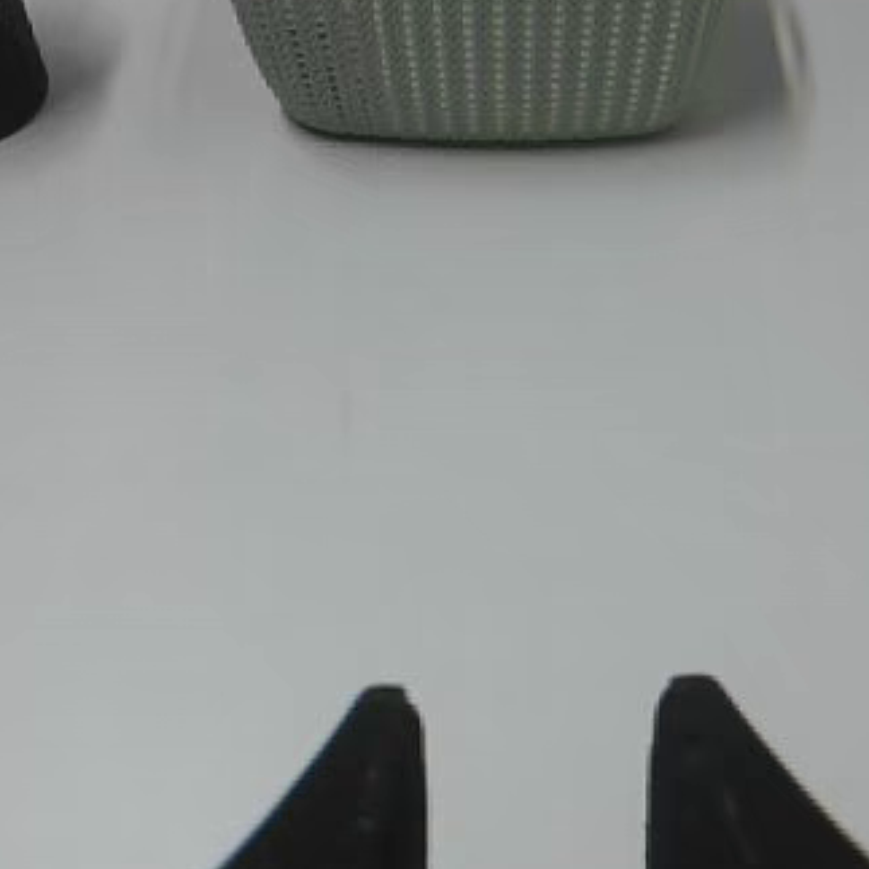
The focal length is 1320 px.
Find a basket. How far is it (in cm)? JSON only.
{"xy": [394, 25], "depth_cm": 45.7}
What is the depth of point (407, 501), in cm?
40.0
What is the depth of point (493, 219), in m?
0.48
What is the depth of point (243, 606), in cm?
37.7
